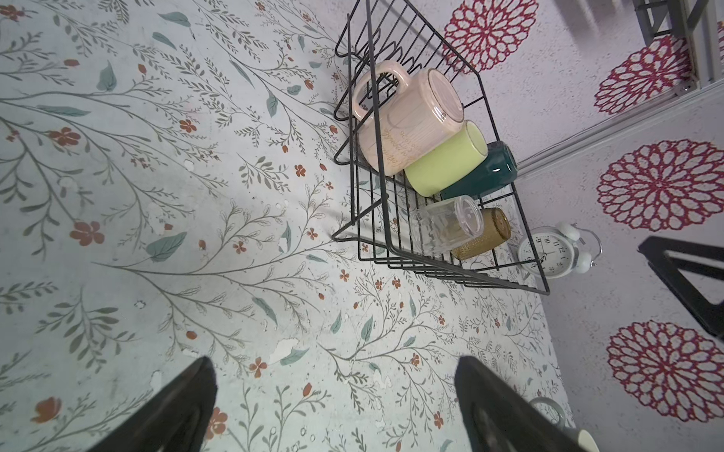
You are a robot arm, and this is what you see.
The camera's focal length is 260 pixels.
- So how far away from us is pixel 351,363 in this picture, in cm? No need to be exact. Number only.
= 29
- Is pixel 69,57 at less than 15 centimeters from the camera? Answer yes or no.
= No
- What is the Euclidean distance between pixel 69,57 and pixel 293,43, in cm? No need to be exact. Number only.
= 28
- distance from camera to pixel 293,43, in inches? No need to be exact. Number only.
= 16
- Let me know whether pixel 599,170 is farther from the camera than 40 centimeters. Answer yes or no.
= Yes
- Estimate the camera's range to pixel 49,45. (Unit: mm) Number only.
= 189
